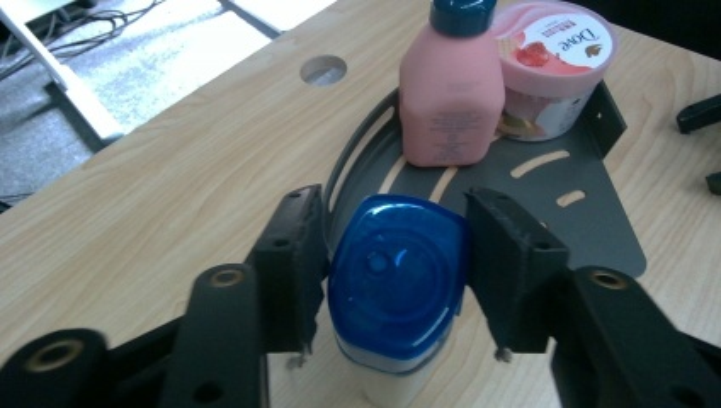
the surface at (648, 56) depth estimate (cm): 36.5
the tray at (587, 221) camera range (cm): 27.1
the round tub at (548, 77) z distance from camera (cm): 25.8
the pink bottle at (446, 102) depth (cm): 24.1
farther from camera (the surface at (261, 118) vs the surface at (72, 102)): surface at (72, 102)
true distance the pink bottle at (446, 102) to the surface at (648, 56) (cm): 27.4
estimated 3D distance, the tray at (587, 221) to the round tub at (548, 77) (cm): 10.9
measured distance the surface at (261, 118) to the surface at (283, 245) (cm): 30.2
